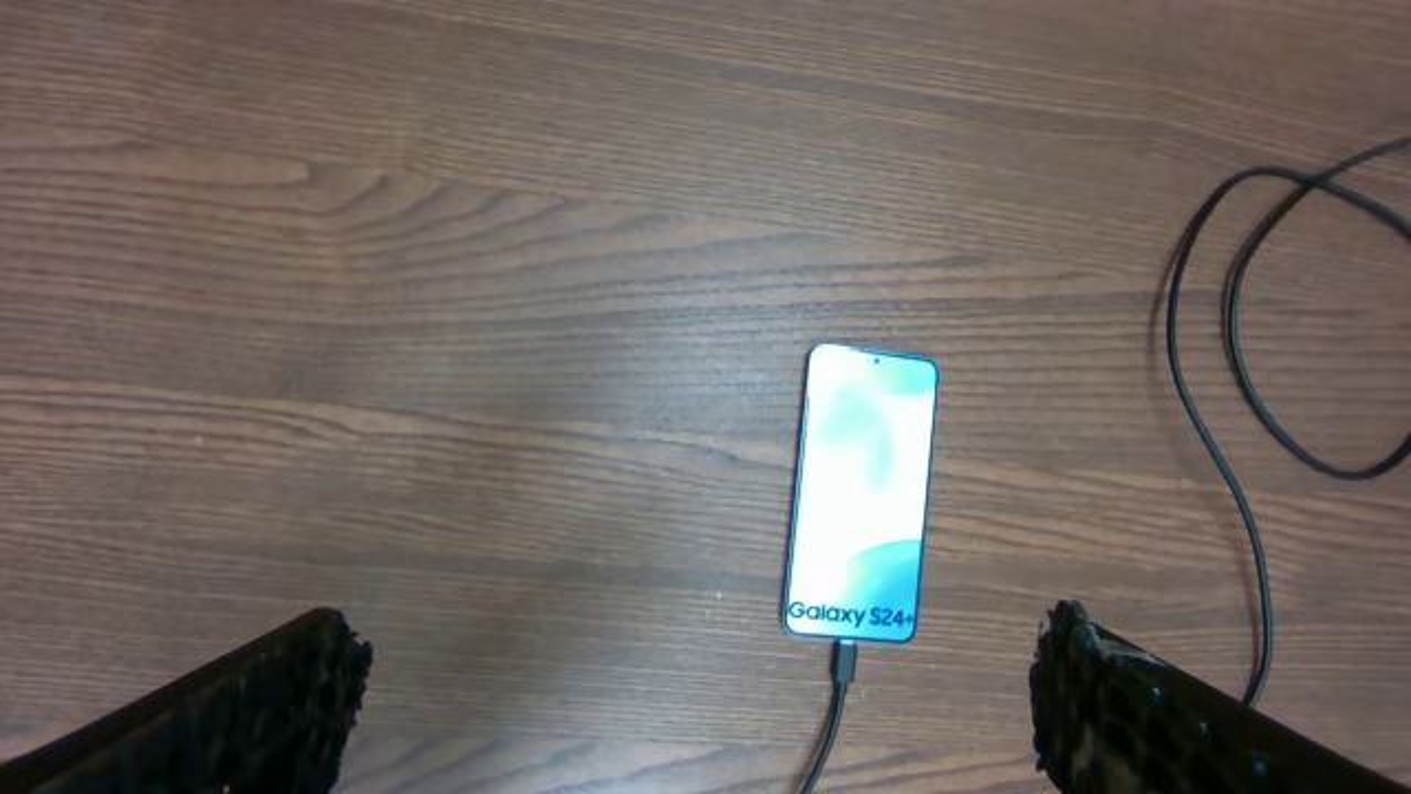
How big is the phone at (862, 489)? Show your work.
Actual size ~ 15.8 cm
Opposite edges: (847, 637), (876, 352)
Size in pixels = sqrt((876 - 847)**2 + (637 - 352)**2) = 286 px
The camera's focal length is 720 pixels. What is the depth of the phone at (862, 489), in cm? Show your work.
Depth = focal length * actual size / size in pixels = 720 * 15.8 / 286 = 39.8 cm
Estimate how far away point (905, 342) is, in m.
0.414
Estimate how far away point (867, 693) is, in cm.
39.8
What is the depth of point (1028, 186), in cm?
43.2
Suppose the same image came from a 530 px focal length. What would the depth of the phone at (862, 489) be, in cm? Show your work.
Depth = focal length * actual size / size in pixels = 530 * 15.8 / 286 = 29.3 cm
